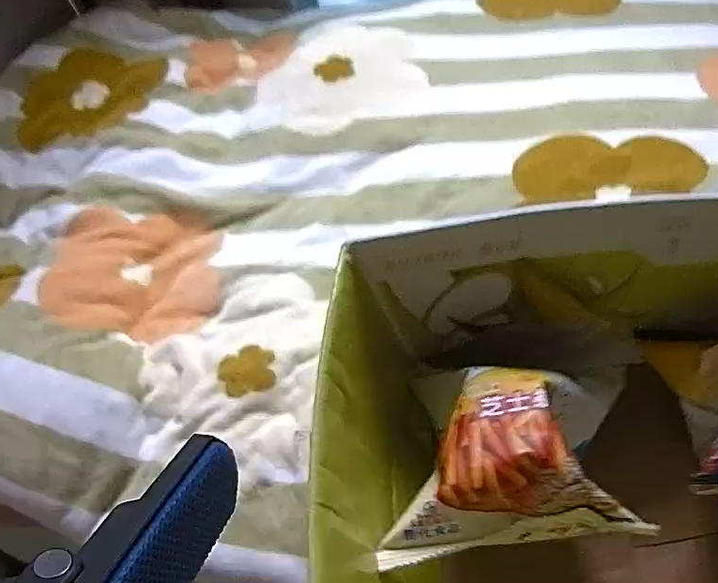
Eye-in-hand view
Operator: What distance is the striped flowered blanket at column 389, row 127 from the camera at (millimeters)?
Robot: 822
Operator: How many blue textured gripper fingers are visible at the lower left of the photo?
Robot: One
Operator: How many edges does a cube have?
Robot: A cube has twelve edges.
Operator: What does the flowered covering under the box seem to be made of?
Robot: It seems to be made of soft fabric.
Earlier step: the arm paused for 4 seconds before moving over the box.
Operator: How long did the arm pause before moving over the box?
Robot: It paused for 4 seconds.
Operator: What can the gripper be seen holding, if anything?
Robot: Nothing that can be seen
